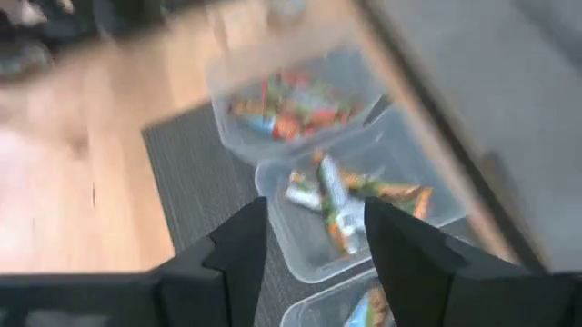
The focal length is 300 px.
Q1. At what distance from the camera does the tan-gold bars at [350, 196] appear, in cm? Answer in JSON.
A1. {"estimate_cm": 35.1}

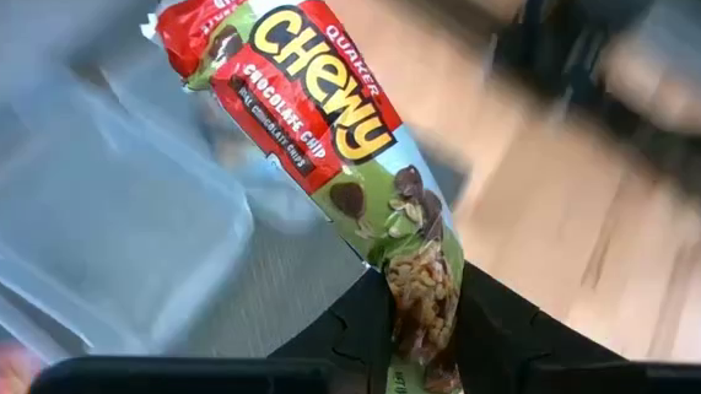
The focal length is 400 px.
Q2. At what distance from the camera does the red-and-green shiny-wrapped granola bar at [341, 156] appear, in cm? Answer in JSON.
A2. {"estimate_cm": 9.3}

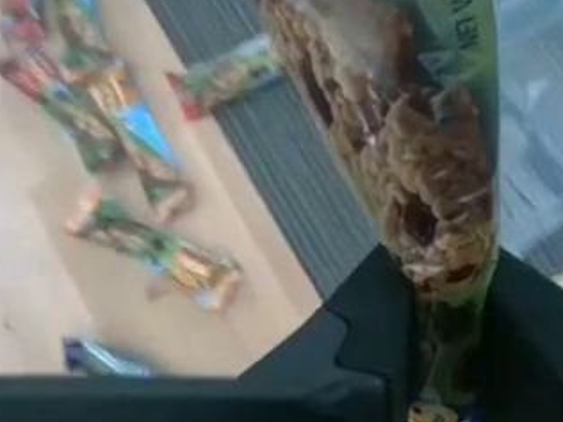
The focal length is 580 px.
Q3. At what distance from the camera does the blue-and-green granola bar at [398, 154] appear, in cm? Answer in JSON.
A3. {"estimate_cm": 7.4}

